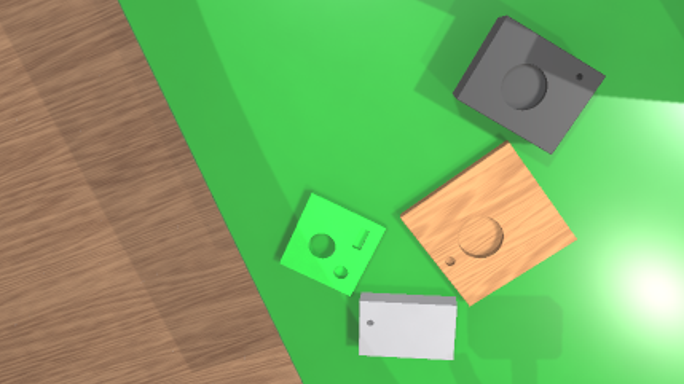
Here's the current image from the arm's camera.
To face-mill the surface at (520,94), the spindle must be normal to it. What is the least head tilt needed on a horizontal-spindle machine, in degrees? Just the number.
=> 90
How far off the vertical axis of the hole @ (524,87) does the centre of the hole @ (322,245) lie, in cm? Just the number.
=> 18
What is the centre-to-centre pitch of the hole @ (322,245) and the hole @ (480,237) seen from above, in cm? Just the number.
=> 12
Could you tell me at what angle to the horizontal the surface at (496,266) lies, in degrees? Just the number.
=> 0
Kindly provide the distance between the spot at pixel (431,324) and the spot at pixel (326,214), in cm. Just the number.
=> 12
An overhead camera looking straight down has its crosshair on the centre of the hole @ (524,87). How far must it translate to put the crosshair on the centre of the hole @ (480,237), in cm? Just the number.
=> 11
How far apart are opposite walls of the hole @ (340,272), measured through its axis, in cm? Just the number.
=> 1
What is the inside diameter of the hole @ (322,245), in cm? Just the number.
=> 2
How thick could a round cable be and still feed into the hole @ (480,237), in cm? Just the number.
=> 3
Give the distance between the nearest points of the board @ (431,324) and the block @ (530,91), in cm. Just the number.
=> 13
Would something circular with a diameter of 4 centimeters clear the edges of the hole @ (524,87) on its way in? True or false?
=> False
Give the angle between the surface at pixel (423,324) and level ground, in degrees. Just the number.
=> 0
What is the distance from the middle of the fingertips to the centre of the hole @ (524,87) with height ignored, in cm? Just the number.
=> 11
